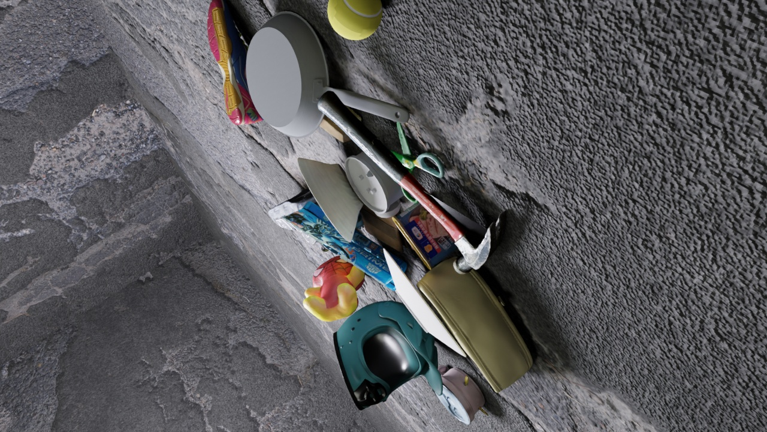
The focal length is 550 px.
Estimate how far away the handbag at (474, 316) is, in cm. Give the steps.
Edges: (437, 264), (519, 378)
Actual size across the line of sight ≈ 22.8 cm
Size in pixels = √((519 − 437)² + (378 − 264)²) = 140 px
Distance = focal length × actual size / size in pixels = 550 × 22.8 / 140 = 89.6 cm
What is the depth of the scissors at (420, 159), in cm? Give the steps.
Edges: (396, 122), (445, 172)
Actual size across the line of sight ≈ 10.0 cm
Size in pixels = √((445 − 396)² + (172 − 122)²) = 70 px
Distance = focal length × actual size / size in pixels = 550 × 10.0 / 70 = 78.6 cm
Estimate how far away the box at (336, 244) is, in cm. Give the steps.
Edges: (282, 216), (395, 289)
Actual size across the line of sight ≈ 26.9 cm
Size in pixels = √((395 − 282)² + (289 − 216)²) = 135 px
Distance = focal length × actual size / size in pixels = 550 × 26.9 / 135 = 109.6 cm
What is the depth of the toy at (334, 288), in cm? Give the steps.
Edges: (350, 262), (322, 320)
Actual size across the line of sight ≈ 15.0 cm
Size in pixels = √((350 − 322)² + (320 − 262)²) = 64 px
Distance = focal length × actual size / size in pixels = 550 × 15.0 / 64 = 128.9 cm
